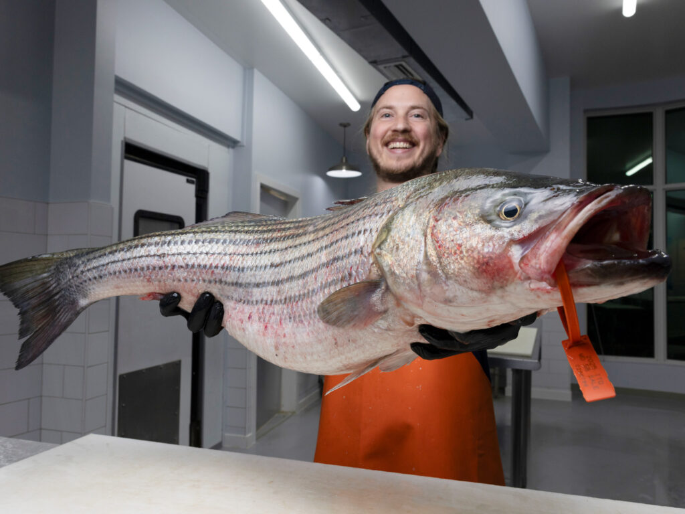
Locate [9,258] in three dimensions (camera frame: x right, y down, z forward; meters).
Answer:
(-1.77, 0.01, 2.33)

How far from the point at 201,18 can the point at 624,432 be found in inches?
226

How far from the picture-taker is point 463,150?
7.60 metres

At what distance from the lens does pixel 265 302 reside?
101 centimetres

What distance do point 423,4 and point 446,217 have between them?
2.54 m

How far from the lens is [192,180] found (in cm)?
384

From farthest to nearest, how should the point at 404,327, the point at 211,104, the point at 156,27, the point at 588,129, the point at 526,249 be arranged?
the point at 588,129 > the point at 211,104 > the point at 156,27 > the point at 404,327 > the point at 526,249

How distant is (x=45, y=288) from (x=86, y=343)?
150 cm

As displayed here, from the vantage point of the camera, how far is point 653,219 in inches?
243

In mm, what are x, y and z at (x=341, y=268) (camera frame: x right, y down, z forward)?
(-2, 24, 880)

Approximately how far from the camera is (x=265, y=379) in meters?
5.12

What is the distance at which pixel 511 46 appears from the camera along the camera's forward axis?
11.8 feet

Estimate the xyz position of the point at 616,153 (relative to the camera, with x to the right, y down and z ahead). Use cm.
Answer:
(398, -150, 635)

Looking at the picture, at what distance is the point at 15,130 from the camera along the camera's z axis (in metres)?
2.36

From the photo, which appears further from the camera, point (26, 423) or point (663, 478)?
point (663, 478)

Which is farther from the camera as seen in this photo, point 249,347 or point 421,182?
point 249,347

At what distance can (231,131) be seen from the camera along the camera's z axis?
14.0 ft

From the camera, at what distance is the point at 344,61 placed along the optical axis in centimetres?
455

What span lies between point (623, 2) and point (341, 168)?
327 cm

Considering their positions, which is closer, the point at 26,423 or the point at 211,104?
the point at 26,423

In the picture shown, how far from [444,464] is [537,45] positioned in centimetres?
504

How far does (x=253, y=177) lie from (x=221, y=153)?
387 mm

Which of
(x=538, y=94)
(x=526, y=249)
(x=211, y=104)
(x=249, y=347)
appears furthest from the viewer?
(x=538, y=94)
